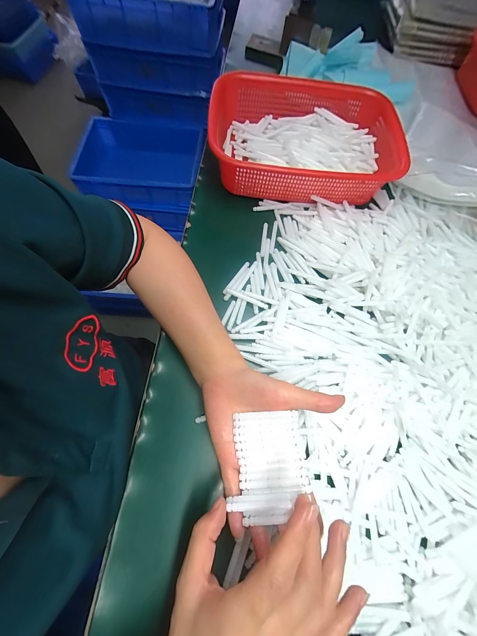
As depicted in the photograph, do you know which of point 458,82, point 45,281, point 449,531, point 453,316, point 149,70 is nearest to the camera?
point 45,281

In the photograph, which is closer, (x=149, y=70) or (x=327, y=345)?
(x=327, y=345)

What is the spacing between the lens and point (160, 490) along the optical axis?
0.268 meters

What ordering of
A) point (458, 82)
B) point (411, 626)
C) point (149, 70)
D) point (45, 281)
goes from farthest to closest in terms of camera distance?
1. point (149, 70)
2. point (458, 82)
3. point (411, 626)
4. point (45, 281)

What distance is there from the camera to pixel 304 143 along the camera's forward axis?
41.1cm

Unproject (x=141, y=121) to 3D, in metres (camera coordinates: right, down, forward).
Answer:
(-0.355, -0.721, 0.942)

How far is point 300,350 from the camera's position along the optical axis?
314 millimetres

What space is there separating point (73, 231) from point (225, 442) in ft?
0.747

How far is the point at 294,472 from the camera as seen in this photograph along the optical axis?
0.223 metres

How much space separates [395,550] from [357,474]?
0.232ft

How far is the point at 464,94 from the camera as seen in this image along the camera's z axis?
0.538m

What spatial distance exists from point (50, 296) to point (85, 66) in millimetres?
1666

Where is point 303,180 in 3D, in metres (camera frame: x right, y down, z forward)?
(0.091, -0.193, 0.360)

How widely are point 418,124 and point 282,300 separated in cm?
40.7

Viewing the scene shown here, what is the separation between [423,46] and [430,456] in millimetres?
801

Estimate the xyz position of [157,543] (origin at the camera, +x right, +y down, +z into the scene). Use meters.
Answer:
(-0.078, 0.219, 0.249)

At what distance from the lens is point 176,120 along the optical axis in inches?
37.02

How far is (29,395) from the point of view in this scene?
17.9 cm

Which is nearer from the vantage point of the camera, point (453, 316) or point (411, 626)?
point (411, 626)

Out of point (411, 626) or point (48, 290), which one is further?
point (411, 626)

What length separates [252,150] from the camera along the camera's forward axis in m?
0.420

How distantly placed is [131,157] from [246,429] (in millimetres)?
1160

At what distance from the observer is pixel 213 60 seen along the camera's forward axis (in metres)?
0.771
